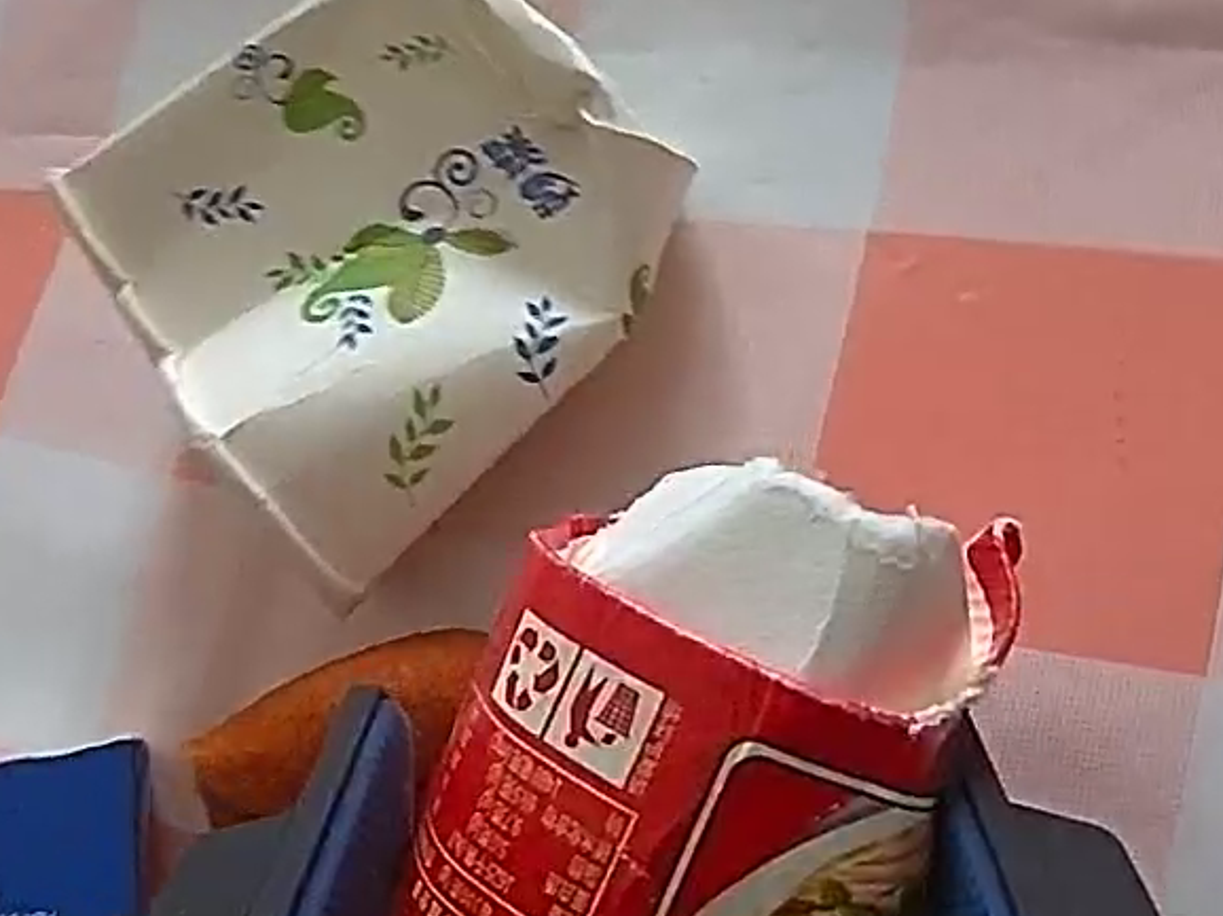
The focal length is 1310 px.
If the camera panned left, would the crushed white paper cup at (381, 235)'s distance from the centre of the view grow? no
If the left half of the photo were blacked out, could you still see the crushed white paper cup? no
